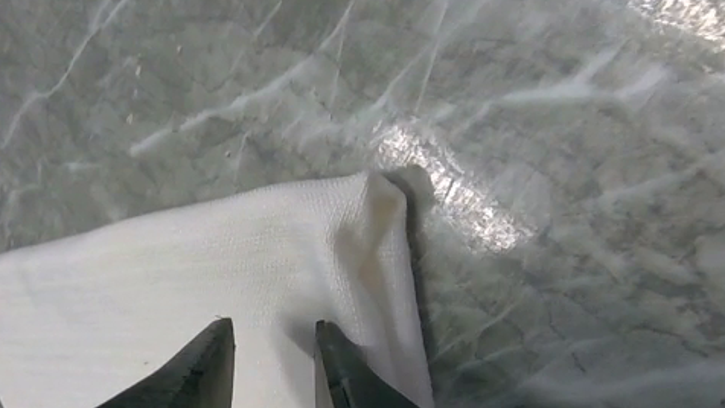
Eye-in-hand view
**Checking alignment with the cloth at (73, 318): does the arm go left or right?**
Left

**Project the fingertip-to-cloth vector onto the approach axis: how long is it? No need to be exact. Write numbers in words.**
Five centimetres

